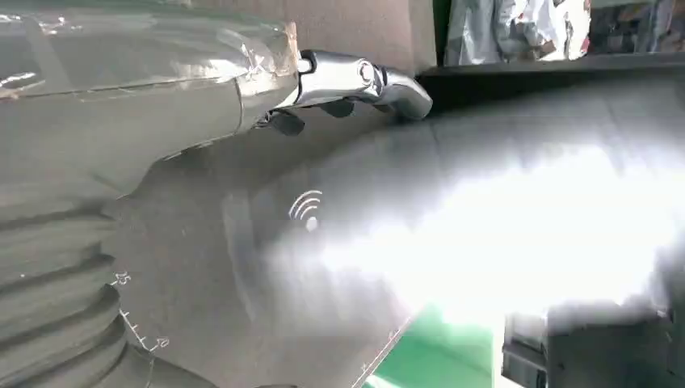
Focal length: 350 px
Query: Between the point at (x=592, y=128) and the point at (x=499, y=111), how much farther out is the latter (centimetres)?
Result: approx. 4.2 centimeters
Query: Camera-to-point at (x=350, y=122) range (centimetres)?
Result: approx. 29.4 centimeters
Query: Say the depth of the point at (x=394, y=158). In centimetres, please.
Result: approx. 34.6 centimeters
Query: Which is at less depth: the point at (x=480, y=106) or the point at (x=639, y=98)?
Result: the point at (x=639, y=98)
Query: How much is the distance from the point at (x=543, y=114) to the point at (x=592, y=128) (centimetres)?
Result: approx. 3.7 centimeters
Query: Let me know the depth of the point at (x=543, y=114). In centimetres, please.
Result: approx. 28.1 centimeters
Query: What is the direct line distance between the point at (x=480, y=106) and the point at (x=350, y=122) (centimetres)?
Result: approx. 12.1 centimeters
Query: Any idea how far the point at (x=639, y=98) is from the point at (x=394, y=158) (centimetres)?
Result: approx. 19.2 centimeters
